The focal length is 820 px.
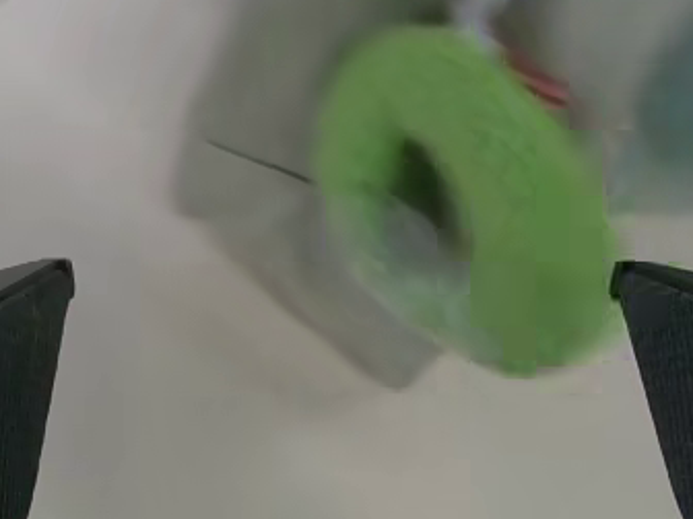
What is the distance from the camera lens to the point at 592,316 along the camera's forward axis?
0.123m

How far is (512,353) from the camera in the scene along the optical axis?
0.129 meters

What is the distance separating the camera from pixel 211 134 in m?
0.199

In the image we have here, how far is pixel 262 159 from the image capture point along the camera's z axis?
195 mm

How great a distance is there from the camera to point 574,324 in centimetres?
12.4

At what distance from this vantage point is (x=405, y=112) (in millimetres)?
140

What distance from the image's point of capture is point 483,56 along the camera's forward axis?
0.131 metres

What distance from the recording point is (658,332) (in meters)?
0.096

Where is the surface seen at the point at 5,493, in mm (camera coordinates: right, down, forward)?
(-33, 23, 76)

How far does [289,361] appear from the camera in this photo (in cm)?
24.4
